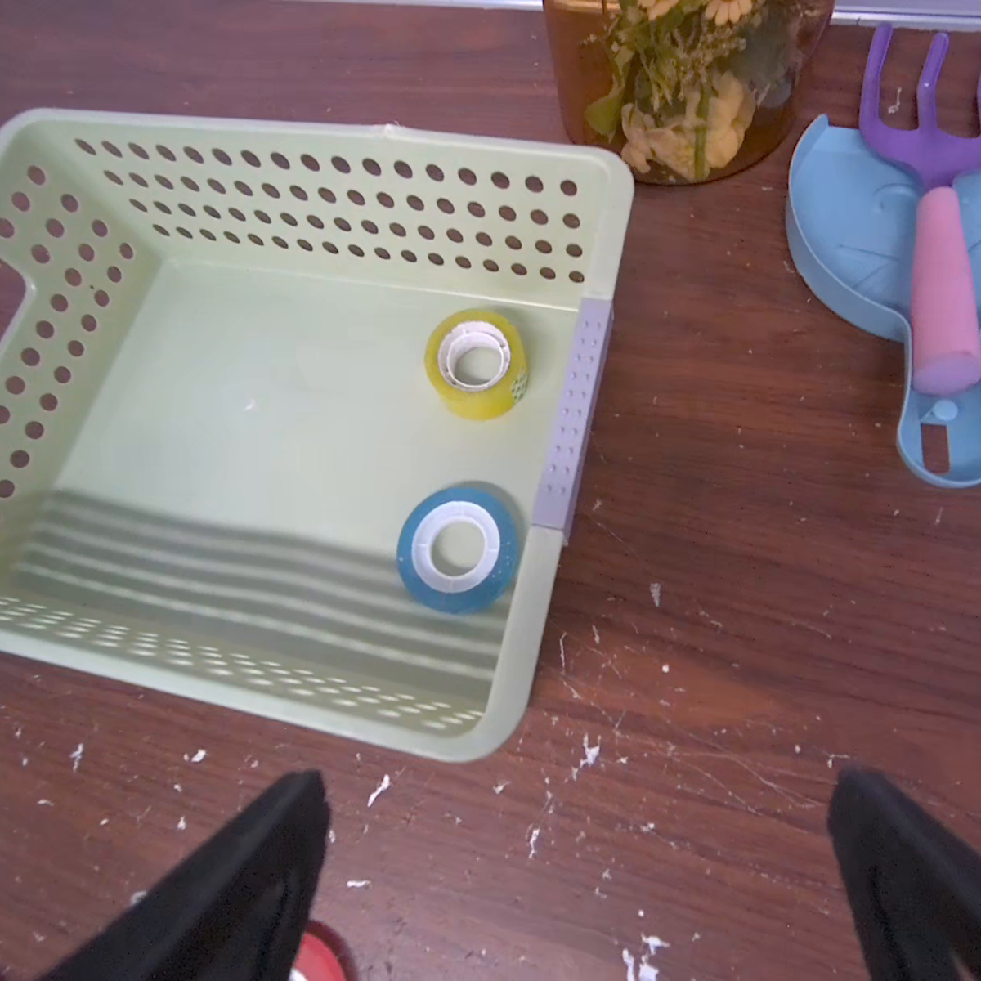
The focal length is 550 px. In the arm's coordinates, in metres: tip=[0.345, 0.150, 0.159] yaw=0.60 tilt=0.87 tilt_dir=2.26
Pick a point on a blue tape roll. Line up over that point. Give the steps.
Blue tape roll: at (452, 594)
Going straight down, the gripper lands at: (606, 773)
Offset right in the picture ~ -0.066 m
Offset up in the picture ~ 0.068 m
Picture right, in the arm's axes = (cos(yaw), sin(yaw)) = (cos(0.60), sin(0.60)) = (0.825, 0.565)
Picture up, in the arm's axes = (-sin(yaw), cos(yaw)) = (-0.565, 0.825)
Move = offset right * picture right + offset up * picture up = -0.066 * (0.825, 0.565) + 0.068 * (-0.565, 0.825) = (-0.093, 0.019) m
New position = tip + move = (0.345, 0.150) + (-0.093, 0.019) = (0.252, 0.169) m
Length of the move = sqrt((-0.093)**2 + 0.019**2) = 0.095 m
Lined up already (within 0.02 m)? 0.095 >= 0.02, so no
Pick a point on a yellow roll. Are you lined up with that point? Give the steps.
Yellow roll: at (474, 332)
Going straight down, the gripper lands at: (606, 773)
Offset right in the picture ~ -0.059 m
Offset up in the picture ~ 0.190 m
Picture right, in the arm's axes = (cos(yaw), sin(yaw)) = (cos(0.60), sin(0.60)) = (0.825, 0.565)
Picture up, in the arm's axes = (-sin(yaw), cos(yaw)) = (-0.565, 0.825)
Move = offset right * picture right + offset up * picture up = -0.059 * (0.825, 0.565) + 0.190 * (-0.565, 0.825) = (-0.156, 0.123) m
New position = tip + move = (0.345, 0.150) + (-0.156, 0.123) = (0.189, 0.273) m
Length of the move = sqrt((-0.156)**2 + 0.123**2) = 0.199 m
Lined up (within 0.02 m)? 0.199 >= 0.02, so no
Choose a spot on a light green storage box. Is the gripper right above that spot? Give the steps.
Light green storage box: at (146, 519)
Going straight down, the gripper lands at: (606, 773)
Offset right in the picture ~ -0.236 m
Offset up in the picture ~ 0.109 m
Picture right, in the arm's axes = (cos(yaw), sin(yaw)) = (cos(0.60), sin(0.60)) = (0.825, 0.565)
Picture up, in the arm's axes = (-sin(yaw), cos(yaw)) = (-0.565, 0.825)
Move = offset right * picture right + offset up * picture up = -0.236 * (0.825, 0.565) + 0.109 * (-0.565, 0.825) = (-0.256, -0.043) m
New position = tip + move = (0.345, 0.150) + (-0.256, -0.043) = (0.089, 0.107) m
Length of the move = sqrt((-0.256)**2 + (-0.043)**2) = 0.260 m
Lined up (within 0.02 m)? 0.260 >= 0.02, so no
